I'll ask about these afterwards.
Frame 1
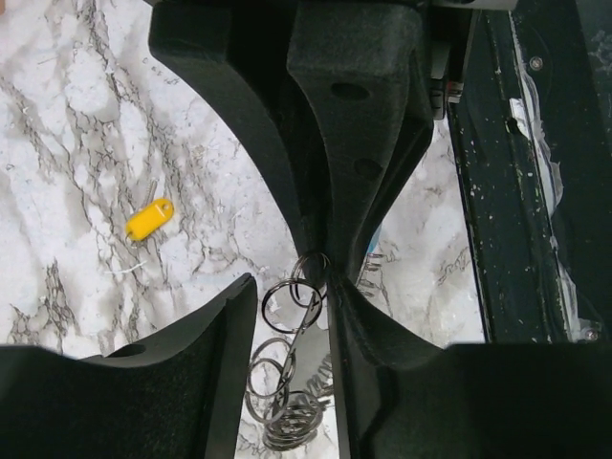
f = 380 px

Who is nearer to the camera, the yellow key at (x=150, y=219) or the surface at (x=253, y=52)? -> the surface at (x=253, y=52)
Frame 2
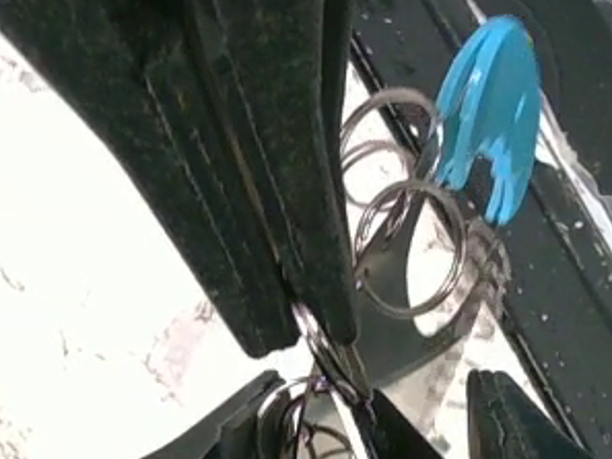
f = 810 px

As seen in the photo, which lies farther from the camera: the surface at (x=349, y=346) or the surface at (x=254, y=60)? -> the surface at (x=349, y=346)
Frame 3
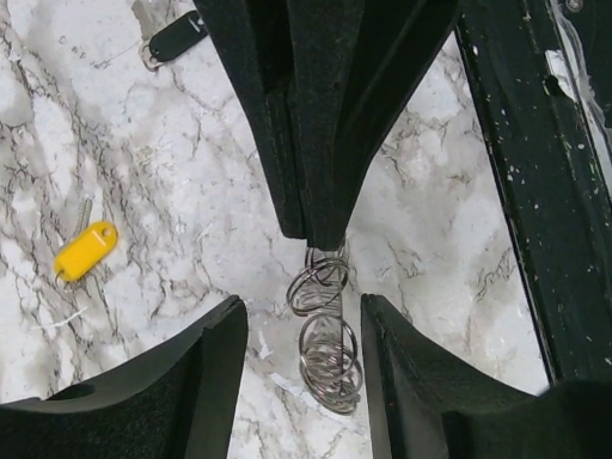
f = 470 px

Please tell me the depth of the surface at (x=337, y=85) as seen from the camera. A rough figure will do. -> roughly 0.10 m
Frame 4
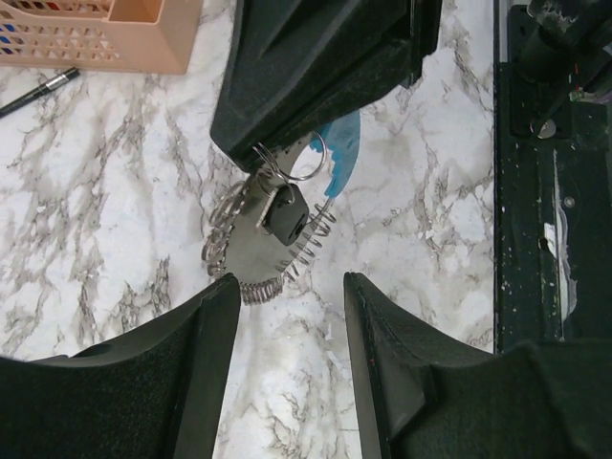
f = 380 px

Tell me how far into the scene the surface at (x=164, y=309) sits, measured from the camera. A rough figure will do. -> roughly 0.43 m
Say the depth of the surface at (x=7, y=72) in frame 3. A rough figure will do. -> roughly 0.35 m
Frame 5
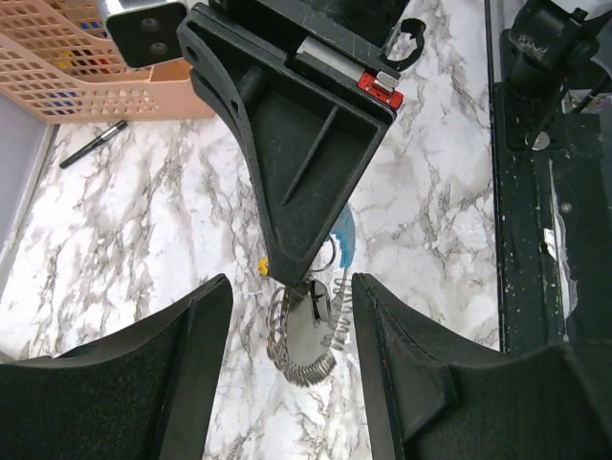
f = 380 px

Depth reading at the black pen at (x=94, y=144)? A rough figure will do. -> roughly 0.62 m
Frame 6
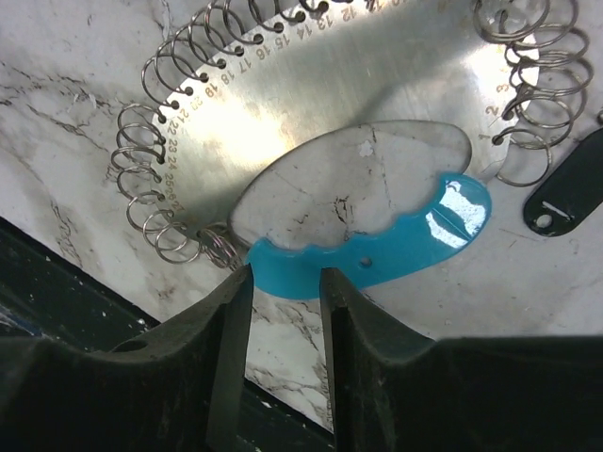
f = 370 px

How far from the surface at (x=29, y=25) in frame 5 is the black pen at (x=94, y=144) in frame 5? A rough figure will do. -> roughly 0.18 m
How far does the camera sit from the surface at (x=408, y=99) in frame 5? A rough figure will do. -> roughly 0.55 m
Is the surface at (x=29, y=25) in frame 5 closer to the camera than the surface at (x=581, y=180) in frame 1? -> no
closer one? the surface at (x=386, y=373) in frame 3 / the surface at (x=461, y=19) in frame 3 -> the surface at (x=386, y=373) in frame 3
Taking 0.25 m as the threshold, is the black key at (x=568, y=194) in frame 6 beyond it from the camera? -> no
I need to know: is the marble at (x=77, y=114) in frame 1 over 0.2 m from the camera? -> yes
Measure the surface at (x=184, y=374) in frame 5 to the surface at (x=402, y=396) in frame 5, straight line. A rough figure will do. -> roughly 0.05 m
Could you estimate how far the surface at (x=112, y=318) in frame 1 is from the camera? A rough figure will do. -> roughly 0.34 m
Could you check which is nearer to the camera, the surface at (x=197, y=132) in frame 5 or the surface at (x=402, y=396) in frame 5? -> the surface at (x=402, y=396) in frame 5
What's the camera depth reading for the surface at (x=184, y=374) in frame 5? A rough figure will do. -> roughly 0.09 m
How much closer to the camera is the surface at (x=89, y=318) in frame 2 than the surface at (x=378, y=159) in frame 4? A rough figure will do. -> 0.06 m
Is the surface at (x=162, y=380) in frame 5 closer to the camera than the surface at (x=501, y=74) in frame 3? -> yes
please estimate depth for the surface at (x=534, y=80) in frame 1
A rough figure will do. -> roughly 0.33 m
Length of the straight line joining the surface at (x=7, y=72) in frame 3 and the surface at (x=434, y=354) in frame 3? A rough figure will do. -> roughly 0.38 m
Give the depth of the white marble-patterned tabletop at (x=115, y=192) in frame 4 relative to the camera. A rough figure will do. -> roughly 0.47 m
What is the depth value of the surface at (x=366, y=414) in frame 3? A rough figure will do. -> roughly 0.30 m
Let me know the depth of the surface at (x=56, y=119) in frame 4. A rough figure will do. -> roughly 0.51 m
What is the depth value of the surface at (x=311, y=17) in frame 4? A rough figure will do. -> roughly 0.13 m
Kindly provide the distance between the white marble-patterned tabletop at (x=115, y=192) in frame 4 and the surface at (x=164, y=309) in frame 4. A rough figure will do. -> roughly 0.17 m
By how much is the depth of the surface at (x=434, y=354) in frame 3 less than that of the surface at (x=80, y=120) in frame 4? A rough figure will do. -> 0.41 m
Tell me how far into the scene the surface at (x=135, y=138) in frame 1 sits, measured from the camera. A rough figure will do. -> roughly 0.35 m
